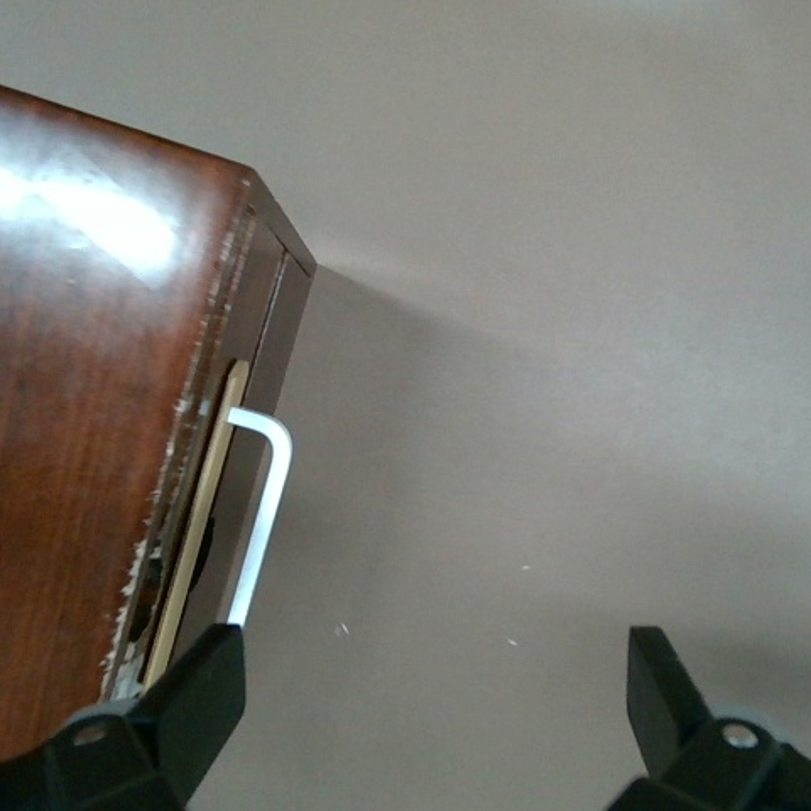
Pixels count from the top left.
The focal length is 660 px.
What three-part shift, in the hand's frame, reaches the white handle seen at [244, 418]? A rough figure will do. 9 cm to the left, 5 cm up, 13 cm forward
